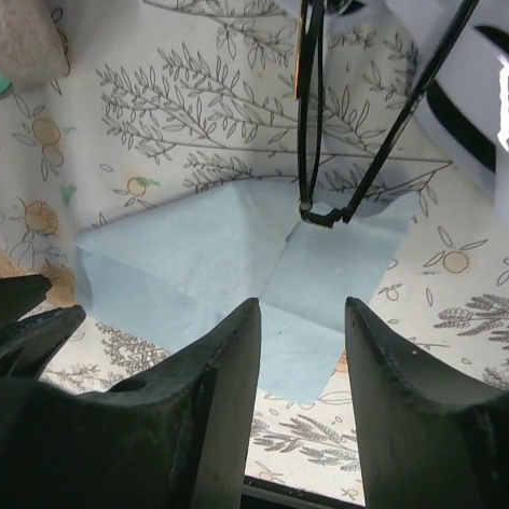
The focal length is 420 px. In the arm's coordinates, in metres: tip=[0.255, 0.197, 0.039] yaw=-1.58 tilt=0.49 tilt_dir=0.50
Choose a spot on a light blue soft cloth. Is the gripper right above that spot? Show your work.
Light blue soft cloth: pixel (163, 272)
Spot straight below the gripper: (318, 271)
Error right in the picture ≈ -0.073 m
Error up in the picture ≈ -0.009 m
Picture right, in the arm's axes = (cos(yaw), sin(yaw)) = (cos(-1.58), sin(-1.58)) = (-0.009, -1.000)
Picture up, in the arm's axes = (-sin(yaw), cos(yaw)) = (1.000, -0.009)
Move = error right × picture right + error up × picture up = -0.073 × (-0.009, -1.000) + (-0.009) × (1.000, -0.009) = (-0.008, 0.073) m
New position = tip + move = (0.255, 0.197) + (-0.008, 0.073) = (0.247, 0.270) m
Length of the move = √((-0.008)² + 0.073²) = 0.073 m
Lined up (within 0.02 m)? 0.073 ≥ 0.02, so no
